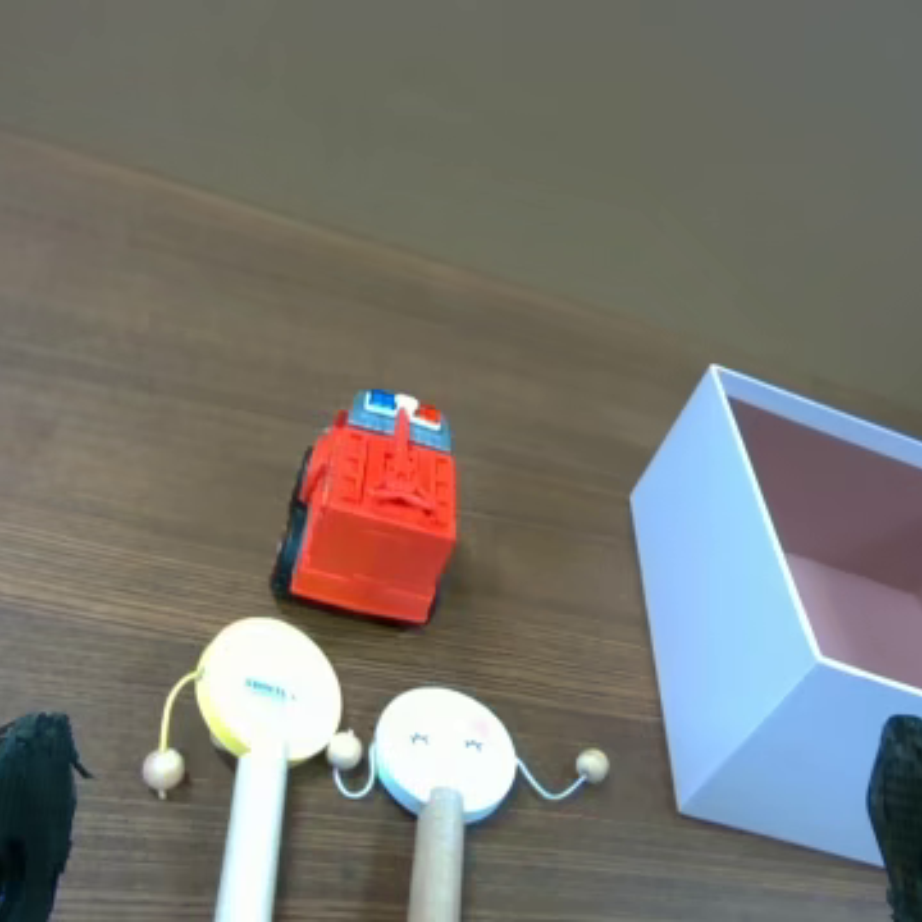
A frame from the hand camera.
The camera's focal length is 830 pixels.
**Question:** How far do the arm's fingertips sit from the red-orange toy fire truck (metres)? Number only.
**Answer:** 0.188

